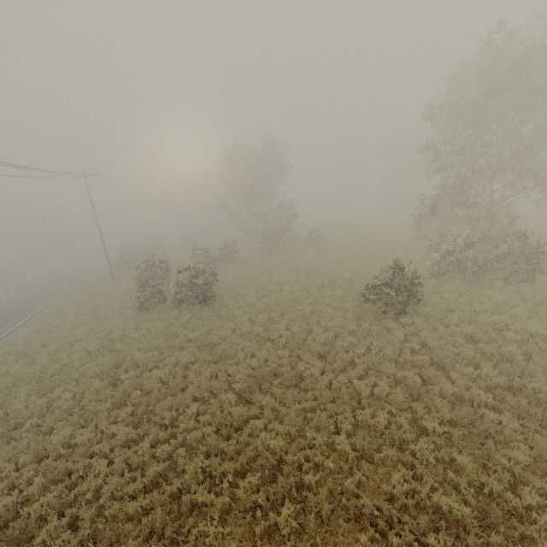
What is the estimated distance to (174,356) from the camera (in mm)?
13430

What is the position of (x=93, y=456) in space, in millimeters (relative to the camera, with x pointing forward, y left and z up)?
(8883, 5843, -5954)

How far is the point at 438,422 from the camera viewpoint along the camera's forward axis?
26.2ft

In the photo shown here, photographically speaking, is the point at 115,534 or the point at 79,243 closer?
the point at 115,534

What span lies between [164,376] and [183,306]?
8.32m

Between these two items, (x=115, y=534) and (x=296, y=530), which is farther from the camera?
(x=115, y=534)

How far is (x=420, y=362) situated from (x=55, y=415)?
1395 centimetres

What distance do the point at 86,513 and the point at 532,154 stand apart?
85.4ft

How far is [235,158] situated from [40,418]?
29.6 m

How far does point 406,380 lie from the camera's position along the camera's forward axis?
30.9 feet

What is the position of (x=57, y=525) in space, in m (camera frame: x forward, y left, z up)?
(6.75, 5.33, -6.22)

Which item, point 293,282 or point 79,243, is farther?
point 79,243

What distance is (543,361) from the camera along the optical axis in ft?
30.5

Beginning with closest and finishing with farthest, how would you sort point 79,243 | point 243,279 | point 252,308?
1. point 252,308
2. point 243,279
3. point 79,243

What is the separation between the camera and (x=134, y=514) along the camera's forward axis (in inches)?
266

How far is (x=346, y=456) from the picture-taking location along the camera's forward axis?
24.7 ft

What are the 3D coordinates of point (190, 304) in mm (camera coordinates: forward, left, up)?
(20625, 6284, -2353)

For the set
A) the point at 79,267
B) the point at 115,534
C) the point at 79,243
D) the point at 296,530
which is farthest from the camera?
the point at 79,243

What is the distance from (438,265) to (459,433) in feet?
41.8

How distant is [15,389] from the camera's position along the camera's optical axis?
42.0ft

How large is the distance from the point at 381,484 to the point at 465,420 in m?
3.05

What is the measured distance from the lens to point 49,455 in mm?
8891
